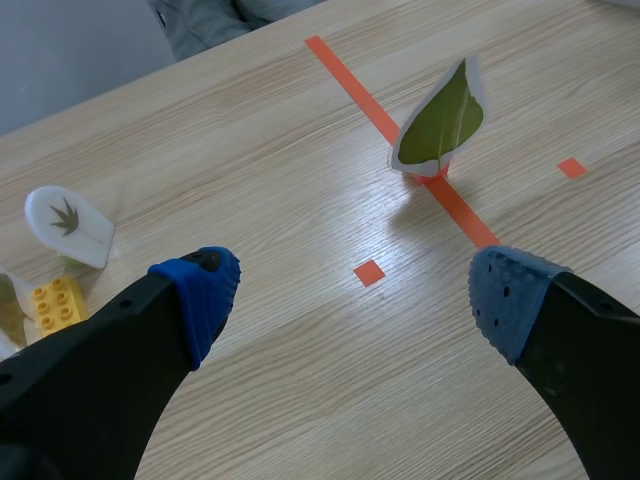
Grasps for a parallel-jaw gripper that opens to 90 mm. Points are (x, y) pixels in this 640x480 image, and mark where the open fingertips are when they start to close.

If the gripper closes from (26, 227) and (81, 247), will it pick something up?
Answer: Yes

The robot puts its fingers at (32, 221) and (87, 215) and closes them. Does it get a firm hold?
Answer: Yes

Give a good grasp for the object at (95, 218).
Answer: [[48, 263], [70, 181]]

